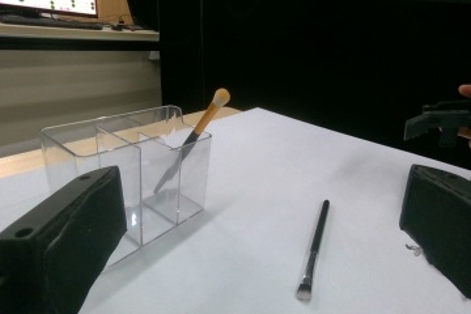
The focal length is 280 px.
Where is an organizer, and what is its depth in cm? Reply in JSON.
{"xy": [156, 178], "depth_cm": 22.8}
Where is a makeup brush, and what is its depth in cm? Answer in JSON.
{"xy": [221, 98], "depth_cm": 21.9}
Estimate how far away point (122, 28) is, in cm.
173.7
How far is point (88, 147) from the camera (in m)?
0.228
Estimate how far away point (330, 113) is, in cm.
123.3
